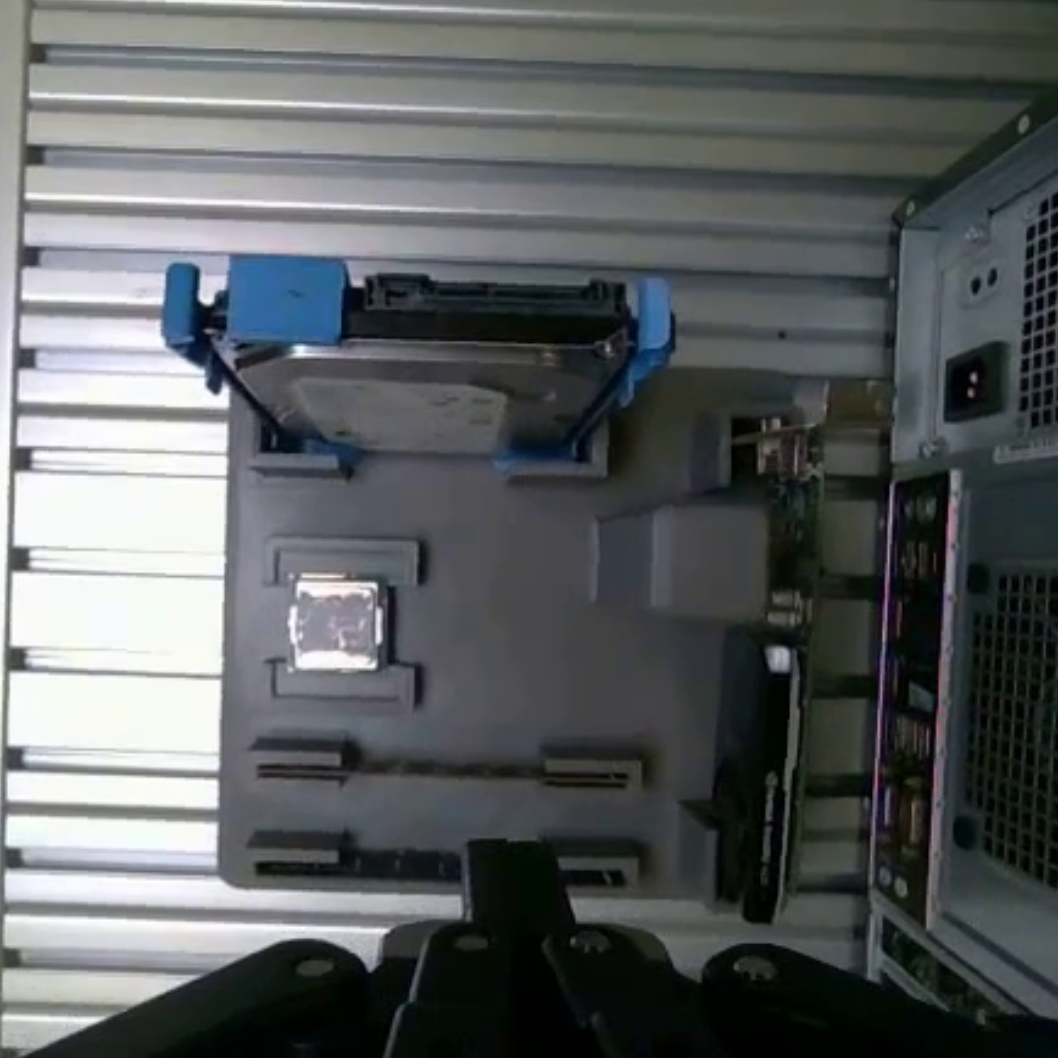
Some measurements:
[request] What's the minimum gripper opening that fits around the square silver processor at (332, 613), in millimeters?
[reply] around 35 millimetres
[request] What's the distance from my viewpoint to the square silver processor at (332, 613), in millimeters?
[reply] around 358 millimetres
